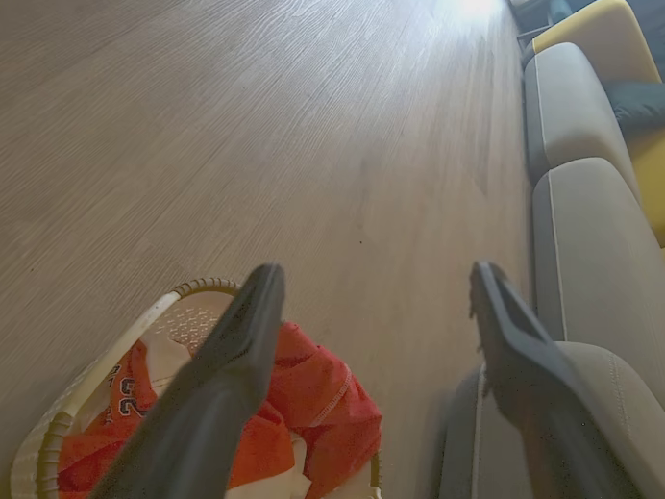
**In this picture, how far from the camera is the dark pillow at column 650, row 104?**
Depth: 227 centimeters.

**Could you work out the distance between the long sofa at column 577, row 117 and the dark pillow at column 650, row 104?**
It's about 80 centimeters.

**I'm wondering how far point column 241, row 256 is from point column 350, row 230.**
Just about 26 centimeters.

